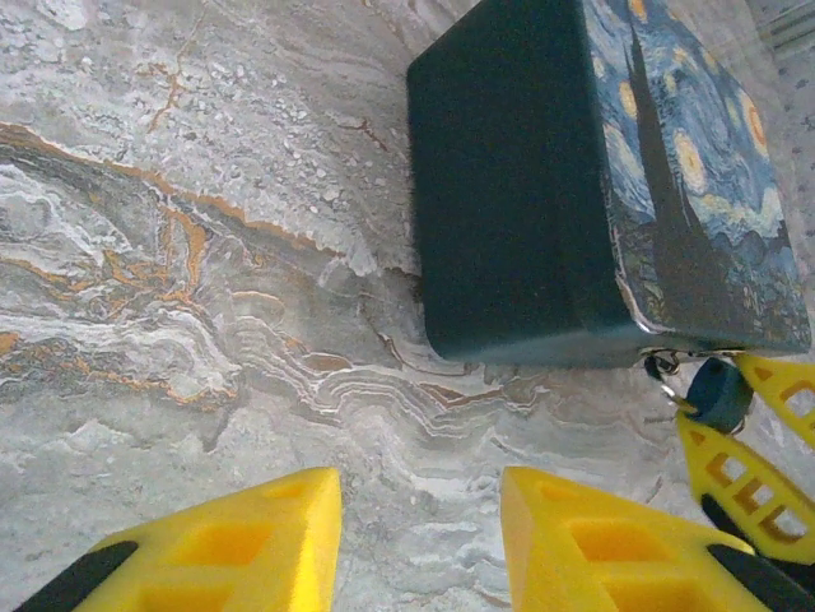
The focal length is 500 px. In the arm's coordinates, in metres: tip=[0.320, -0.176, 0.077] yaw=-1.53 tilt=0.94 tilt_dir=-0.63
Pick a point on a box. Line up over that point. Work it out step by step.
Box: at (601, 228)
Spot straight below the gripper: (272, 471)
Offset right in the picture ≈ 0.050 m
Offset up in the picture ≈ 0.061 m
Picture right, in the arm's axes = (cos(yaw), sin(yaw)) = (cos(-1.53), sin(-1.53)) = (0.041, -0.999)
Picture up, in the arm's axes = (-sin(yaw), cos(yaw)) = (0.999, 0.041)
Move = offset right × picture right + offset up × picture up = 0.050 × (0.041, -0.999) + 0.061 × (0.999, 0.041) = (0.063, -0.047) m
New position = tip + move = (0.320, -0.176) + (0.063, -0.047) = (0.383, -0.223) m
Length of the move = √(0.063² + (-0.047)²) = 0.079 m
Lined up before moving (within 0.02 m)? 0.079 ≥ 0.02, so no
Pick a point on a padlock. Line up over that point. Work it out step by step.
Padlock: at (720, 394)
Spot straight below the gripper: (272, 471)
Offset right in the picture ≈ 0.135 m
Offset up in the picture ≈ 0.024 m
Picture right, in the arm's axes = (cos(yaw), sin(yaw)) = (cos(-1.53), sin(-1.53)) = (0.041, -0.999)
Picture up, in the arm's axes = (-sin(yaw), cos(yaw)) = (0.999, 0.041)
Move = offset right × picture right + offset up × picture up = 0.135 × (0.041, -0.999) + 0.024 × (0.999, 0.041) = (0.030, -0.134) m
New position = tip + move = (0.320, -0.176) + (0.030, -0.134) = (0.350, -0.310) m
Length of the move = √(0.030² + (-0.134)²) = 0.137 m
Lined up before moving (within 0.02 m)? 0.137 ≥ 0.02, so no
